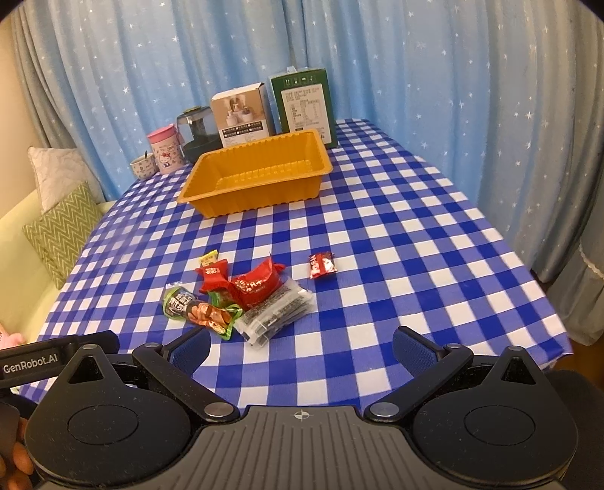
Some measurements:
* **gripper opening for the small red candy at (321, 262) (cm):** 3
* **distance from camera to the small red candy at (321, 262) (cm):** 35
